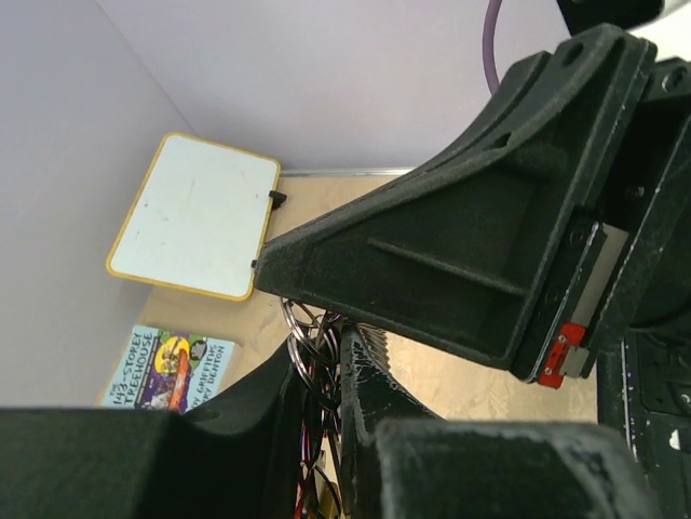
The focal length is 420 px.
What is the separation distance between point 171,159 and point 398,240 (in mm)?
703

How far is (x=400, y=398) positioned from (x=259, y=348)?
56.8 centimetres

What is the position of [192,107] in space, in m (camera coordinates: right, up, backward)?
(-0.298, 0.292, -0.785)

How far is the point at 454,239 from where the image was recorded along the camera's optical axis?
0.421ft

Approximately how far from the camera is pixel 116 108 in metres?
0.678

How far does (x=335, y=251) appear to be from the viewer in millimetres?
126

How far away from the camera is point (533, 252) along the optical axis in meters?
0.125

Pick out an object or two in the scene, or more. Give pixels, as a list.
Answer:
- keyring (294, 330)

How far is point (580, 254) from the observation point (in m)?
0.115

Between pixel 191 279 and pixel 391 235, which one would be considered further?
pixel 191 279

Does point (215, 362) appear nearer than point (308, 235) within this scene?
No

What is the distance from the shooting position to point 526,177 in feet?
0.409

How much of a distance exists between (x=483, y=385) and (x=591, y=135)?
441mm

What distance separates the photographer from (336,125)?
733mm

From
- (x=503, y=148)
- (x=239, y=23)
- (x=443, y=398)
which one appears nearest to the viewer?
(x=503, y=148)

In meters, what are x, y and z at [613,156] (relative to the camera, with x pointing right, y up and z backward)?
(0.072, 0.029, -0.114)

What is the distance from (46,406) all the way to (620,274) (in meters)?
0.735

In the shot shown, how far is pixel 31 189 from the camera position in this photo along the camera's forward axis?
1.870ft
